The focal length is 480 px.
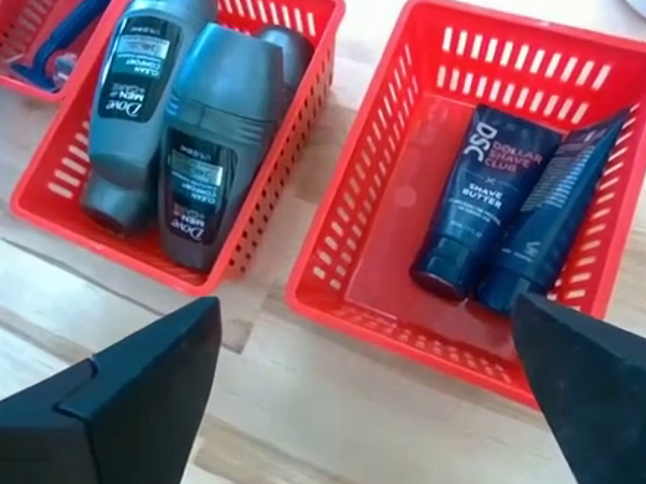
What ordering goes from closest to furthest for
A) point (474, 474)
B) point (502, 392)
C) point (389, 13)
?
point (502, 392) → point (474, 474) → point (389, 13)

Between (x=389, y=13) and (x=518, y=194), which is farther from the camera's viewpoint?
(x=389, y=13)

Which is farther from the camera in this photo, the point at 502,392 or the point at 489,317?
the point at 489,317

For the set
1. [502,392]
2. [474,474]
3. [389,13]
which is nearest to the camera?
[502,392]

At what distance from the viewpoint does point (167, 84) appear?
0.216 m

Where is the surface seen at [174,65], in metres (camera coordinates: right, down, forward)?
(-0.067, -0.080, 0.218)

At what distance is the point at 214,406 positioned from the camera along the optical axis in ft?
0.796

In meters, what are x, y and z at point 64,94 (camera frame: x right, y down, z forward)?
(-0.125, -0.071, 0.235)

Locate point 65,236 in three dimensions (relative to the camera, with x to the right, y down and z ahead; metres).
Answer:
(-0.114, -0.003, 0.215)

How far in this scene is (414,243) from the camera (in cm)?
24.3

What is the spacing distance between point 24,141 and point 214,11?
0.153 m

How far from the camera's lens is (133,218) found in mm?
235

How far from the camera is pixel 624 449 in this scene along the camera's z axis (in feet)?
0.238

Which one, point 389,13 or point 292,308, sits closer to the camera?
point 292,308

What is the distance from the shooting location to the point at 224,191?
208mm

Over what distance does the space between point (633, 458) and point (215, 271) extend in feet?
0.530

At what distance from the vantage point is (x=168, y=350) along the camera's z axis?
79 millimetres

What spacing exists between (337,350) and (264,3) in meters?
0.180

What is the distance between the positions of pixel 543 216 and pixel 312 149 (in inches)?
4.94

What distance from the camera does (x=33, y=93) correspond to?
9.41 inches

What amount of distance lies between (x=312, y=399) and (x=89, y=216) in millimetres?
144

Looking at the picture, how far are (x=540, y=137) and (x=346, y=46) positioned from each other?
12.1 centimetres

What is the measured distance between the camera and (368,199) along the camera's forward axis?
0.234 meters
